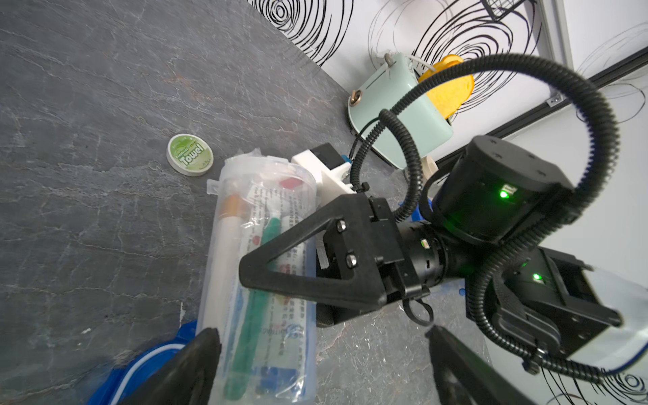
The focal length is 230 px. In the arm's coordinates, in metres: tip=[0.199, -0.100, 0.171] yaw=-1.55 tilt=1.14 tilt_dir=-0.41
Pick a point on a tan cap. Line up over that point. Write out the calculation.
Tan cap: pixel (232, 206)
Where the gripper would land: (272, 334)
Gap right in the picture ≈ -0.026 m
Gap up in the picture ≈ 0.073 m
Picture right, in the arm's axes = (cos(yaw), sin(yaw)) = (cos(-1.55), sin(-1.55)) = (0.021, -1.000)
Picture up, in the arm's axes = (-sin(yaw), cos(yaw)) = (1.000, 0.021)
Move = gap right × picture right + gap up × picture up = -0.026 × (0.021, -1.000) + 0.073 × (1.000, 0.021) = (0.072, 0.028) m
Target = tip + move = (0.199, -0.100) + (0.072, 0.028) = (0.271, -0.072) m
Length of the move = √(0.072² + 0.028²) = 0.077 m
Lined up before the move (within 0.02 m)? 0.077 ≥ 0.02, so no
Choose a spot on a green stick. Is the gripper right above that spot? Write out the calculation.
Green stick: pixel (256, 295)
Where the gripper would land: (272, 334)
Gap right in the picture ≈ -0.011 m
Gap up in the picture ≈ 0.018 m
Picture right, in the arm's axes = (cos(yaw), sin(yaw)) = (cos(-1.55), sin(-1.55)) = (0.021, -1.000)
Picture up, in the arm's axes = (-sin(yaw), cos(yaw)) = (1.000, 0.021)
Move = gap right × picture right + gap up × picture up = -0.011 × (0.021, -1.000) + 0.018 × (1.000, 0.021) = (0.018, 0.011) m
Target = tip + move = (0.199, -0.100) + (0.018, 0.011) = (0.217, -0.089) m
Length of the move = √(0.018² + 0.011²) = 0.021 m
Lined up (within 0.02 m)? 0.021 ≥ 0.02, so no
